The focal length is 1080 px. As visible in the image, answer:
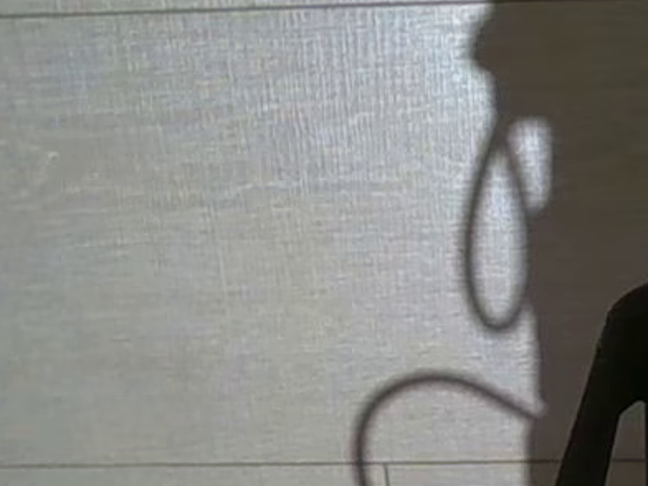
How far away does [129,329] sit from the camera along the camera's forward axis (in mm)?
500

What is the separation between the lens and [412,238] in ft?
1.491

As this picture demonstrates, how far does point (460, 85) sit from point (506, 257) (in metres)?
0.072

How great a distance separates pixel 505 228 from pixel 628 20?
9.7 cm

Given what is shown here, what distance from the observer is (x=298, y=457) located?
0.498 m

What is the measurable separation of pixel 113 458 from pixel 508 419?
0.184m

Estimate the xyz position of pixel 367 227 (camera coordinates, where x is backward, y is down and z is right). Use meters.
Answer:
(-0.458, -0.006, 0.020)

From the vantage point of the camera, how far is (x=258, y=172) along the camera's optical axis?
46.4 centimetres

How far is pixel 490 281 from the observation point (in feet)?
1.478

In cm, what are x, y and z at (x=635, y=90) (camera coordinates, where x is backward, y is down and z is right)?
(-41.4, -6.1, 12.1)

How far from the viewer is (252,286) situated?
0.479 metres

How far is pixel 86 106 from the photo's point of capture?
1.558 feet

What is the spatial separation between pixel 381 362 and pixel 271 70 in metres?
0.129

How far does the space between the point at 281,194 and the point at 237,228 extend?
25 millimetres

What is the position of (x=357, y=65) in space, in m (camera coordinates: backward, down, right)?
(-0.440, -0.069, 0.016)

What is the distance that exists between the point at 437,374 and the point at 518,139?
0.109m

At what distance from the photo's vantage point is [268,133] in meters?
0.458

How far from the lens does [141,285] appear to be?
19.37 inches
